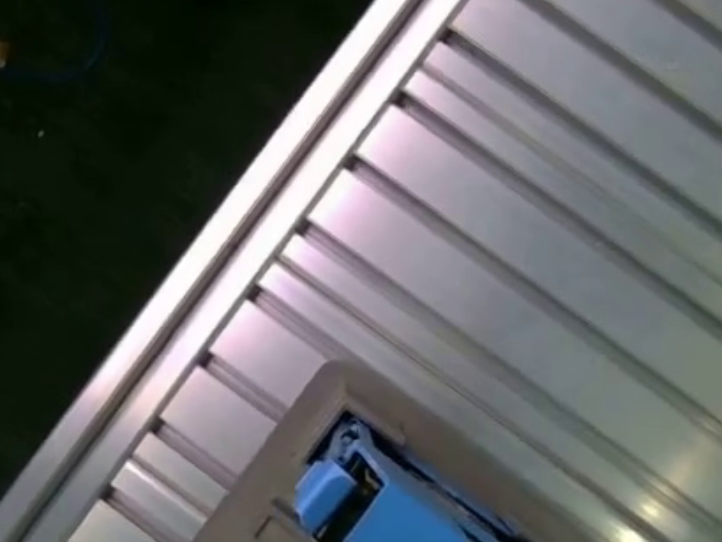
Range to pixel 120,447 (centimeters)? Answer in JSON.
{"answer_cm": 33.0}

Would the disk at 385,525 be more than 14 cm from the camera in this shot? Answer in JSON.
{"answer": true}

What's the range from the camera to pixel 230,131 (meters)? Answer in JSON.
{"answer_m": 1.159}

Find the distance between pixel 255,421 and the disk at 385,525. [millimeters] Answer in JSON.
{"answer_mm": 167}

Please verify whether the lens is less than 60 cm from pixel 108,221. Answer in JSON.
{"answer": false}

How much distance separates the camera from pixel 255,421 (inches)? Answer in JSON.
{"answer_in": 13.1}

